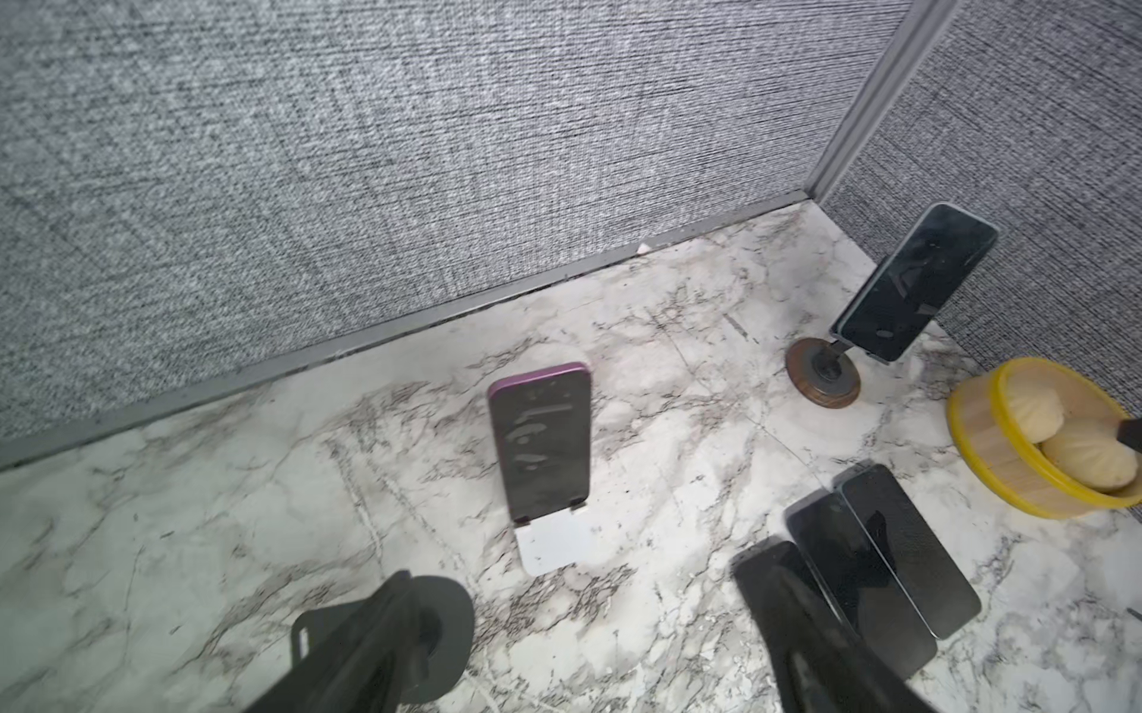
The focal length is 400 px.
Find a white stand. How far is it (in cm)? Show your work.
Location: (554, 548)
Edge pixels: (519, 553), (590, 530)
Span in the image = sqrt((590 - 519)**2 + (553 - 530)**2) = 75 px
Physical span ~ 6.7 cm
Distance = focal length * physical span / span in the image = 400 * 6.7 / 75 = 35.7 cm
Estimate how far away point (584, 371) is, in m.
0.266
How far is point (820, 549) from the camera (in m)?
0.392
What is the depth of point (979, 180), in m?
0.543
